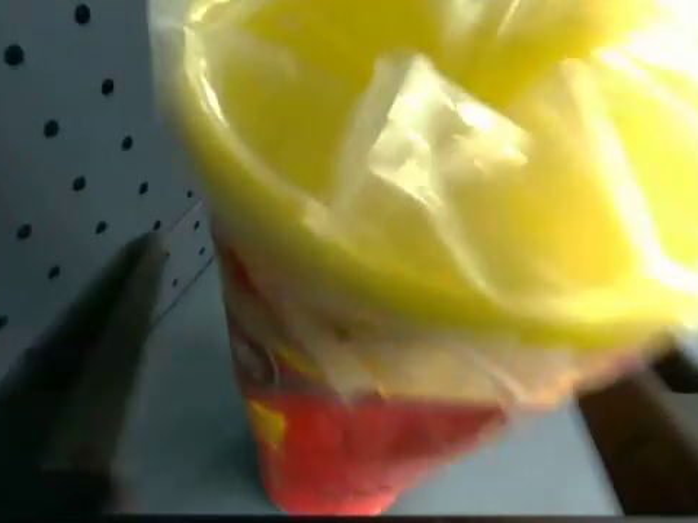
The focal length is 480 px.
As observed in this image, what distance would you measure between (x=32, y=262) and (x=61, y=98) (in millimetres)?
60

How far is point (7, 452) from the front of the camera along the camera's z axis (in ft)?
0.21

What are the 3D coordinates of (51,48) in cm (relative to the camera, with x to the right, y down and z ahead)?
(-9.2, -6.6, 14.3)

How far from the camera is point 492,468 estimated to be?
22.9 centimetres

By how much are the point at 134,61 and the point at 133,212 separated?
0.210ft

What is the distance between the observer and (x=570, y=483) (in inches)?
9.01

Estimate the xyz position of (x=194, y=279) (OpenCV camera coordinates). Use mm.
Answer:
(-90, 11, 274)

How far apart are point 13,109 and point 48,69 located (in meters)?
0.02

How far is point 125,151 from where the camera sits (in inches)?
7.44

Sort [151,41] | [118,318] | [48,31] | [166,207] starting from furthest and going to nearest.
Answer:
1. [166,207]
2. [151,41]
3. [48,31]
4. [118,318]

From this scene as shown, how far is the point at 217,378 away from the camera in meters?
0.24

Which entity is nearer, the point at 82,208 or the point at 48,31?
the point at 48,31

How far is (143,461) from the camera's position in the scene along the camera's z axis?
0.21 meters

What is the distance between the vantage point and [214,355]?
0.25 metres

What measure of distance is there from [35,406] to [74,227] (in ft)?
0.42

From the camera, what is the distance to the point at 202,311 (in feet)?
0.86

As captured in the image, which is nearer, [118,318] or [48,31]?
[118,318]

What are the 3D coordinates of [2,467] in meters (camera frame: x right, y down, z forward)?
(-0.049, 0.029, 0.063)

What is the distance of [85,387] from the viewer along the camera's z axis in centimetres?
7.6

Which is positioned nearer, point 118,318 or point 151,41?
point 118,318

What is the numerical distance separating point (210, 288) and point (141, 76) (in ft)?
0.42

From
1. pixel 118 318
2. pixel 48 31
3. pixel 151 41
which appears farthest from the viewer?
pixel 151 41

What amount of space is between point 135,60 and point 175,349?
0.14 m
